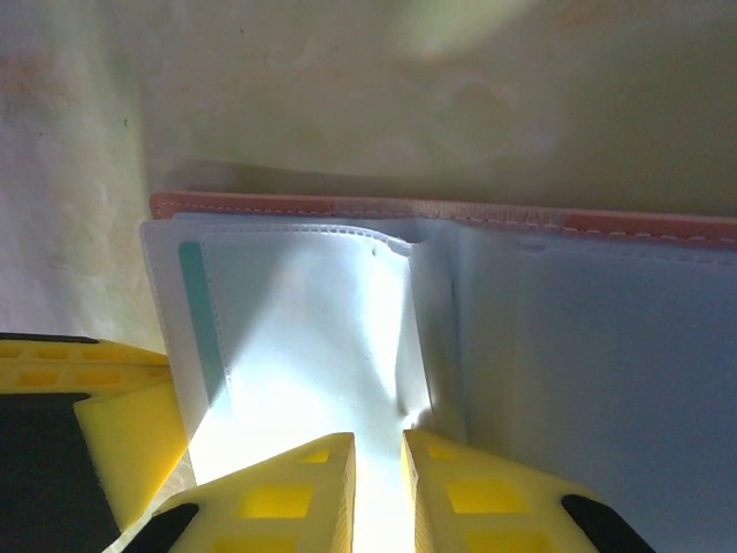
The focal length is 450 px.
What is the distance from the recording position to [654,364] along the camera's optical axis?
0.227ft

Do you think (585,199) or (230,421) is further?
(230,421)

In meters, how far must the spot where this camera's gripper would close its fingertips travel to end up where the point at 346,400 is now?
0.013

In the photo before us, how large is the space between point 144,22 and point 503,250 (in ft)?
0.333

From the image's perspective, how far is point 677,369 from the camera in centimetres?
6.8

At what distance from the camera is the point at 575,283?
0.232ft

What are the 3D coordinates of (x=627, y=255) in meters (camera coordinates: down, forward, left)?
(-0.003, 0.067, -0.038)

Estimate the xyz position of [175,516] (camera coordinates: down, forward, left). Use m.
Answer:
(0.033, 0.061, 0.027)

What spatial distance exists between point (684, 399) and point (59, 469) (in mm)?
121

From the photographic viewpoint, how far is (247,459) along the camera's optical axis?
0.121 m

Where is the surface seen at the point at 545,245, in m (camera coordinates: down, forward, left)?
(-0.005, 0.071, -0.028)

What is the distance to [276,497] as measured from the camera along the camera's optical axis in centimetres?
7.1

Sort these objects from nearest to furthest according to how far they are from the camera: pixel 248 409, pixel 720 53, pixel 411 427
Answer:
pixel 720 53 → pixel 411 427 → pixel 248 409

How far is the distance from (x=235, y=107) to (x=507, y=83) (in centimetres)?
6.1

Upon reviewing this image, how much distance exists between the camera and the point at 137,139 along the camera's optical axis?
0.402ft

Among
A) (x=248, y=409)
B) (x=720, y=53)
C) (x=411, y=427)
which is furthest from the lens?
(x=248, y=409)

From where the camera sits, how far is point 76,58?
12.6 cm

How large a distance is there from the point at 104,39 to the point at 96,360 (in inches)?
3.39

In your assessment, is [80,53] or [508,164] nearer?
[508,164]

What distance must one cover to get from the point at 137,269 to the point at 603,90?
5.35 inches

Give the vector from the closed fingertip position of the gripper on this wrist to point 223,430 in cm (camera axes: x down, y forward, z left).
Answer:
(0.5, 2.8, 4.2)

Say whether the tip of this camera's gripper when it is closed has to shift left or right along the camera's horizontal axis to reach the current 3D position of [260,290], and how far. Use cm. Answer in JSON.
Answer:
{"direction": "left", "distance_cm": 2.6}

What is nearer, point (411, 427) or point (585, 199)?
point (585, 199)

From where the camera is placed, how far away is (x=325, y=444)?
8.3 centimetres

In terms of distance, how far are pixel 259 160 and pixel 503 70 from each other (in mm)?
56

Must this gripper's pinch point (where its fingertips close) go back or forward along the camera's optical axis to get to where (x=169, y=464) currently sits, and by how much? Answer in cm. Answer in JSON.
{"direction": "forward", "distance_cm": 2.5}

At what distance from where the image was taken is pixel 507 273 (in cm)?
7.5
